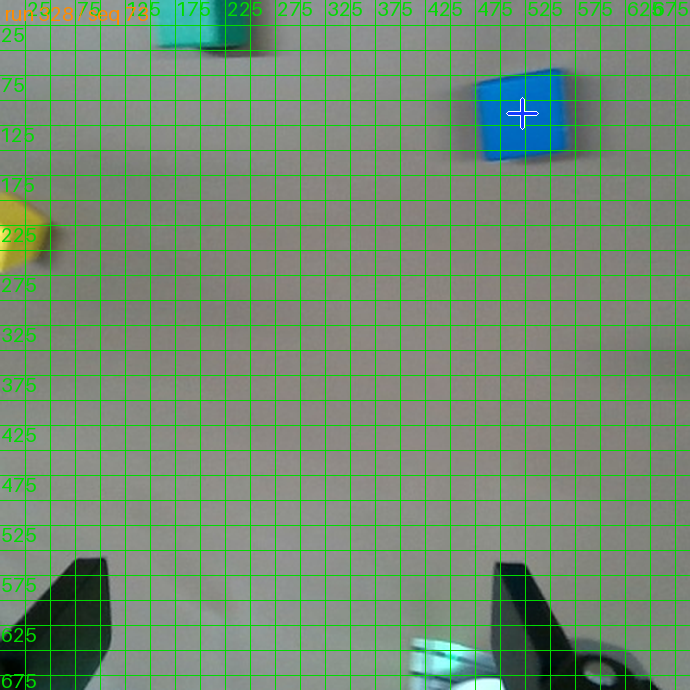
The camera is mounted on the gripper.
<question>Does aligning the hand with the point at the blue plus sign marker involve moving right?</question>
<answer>yes</answer>
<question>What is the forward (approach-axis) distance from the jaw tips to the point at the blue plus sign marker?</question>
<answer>~26.3 cm</answer>
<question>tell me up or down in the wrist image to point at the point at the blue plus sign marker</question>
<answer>up</answer>
